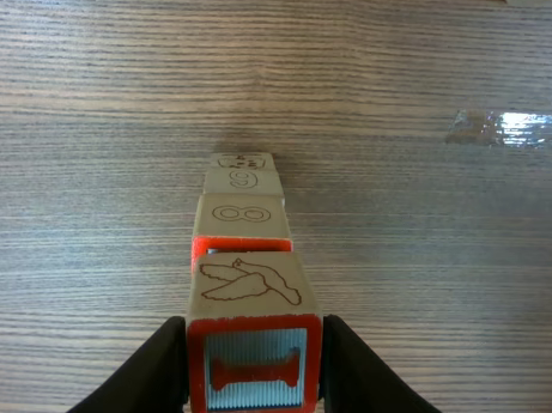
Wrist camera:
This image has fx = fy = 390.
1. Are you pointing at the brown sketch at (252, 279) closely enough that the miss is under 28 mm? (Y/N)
Y
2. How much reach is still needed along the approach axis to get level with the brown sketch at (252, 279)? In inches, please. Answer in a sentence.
For the fingertips to be even with the brown sketch at (252, 279), the arm must advance 0.3 in.
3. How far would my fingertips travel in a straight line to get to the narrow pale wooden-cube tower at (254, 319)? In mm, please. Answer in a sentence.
The distance separating the narrow pale wooden-cube tower at (254, 319) from the fingertips is 14 mm.
